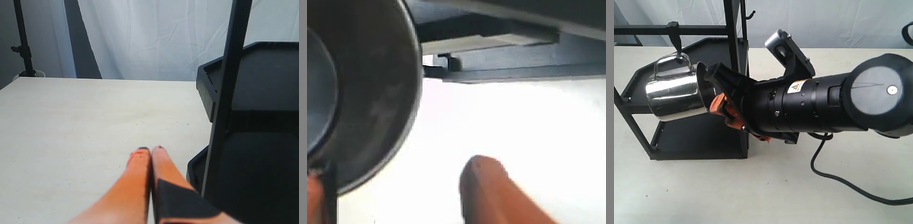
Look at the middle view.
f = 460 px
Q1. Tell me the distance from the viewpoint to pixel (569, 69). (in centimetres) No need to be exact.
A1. 31 centimetres

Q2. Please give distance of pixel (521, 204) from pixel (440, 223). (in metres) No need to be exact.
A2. 0.35 metres

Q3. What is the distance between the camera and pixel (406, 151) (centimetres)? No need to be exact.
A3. 47 centimetres

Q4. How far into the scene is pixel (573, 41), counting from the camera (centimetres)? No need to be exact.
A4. 31 centimetres

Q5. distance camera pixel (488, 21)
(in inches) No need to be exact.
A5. 6 inches

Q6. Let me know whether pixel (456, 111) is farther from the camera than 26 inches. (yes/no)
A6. No

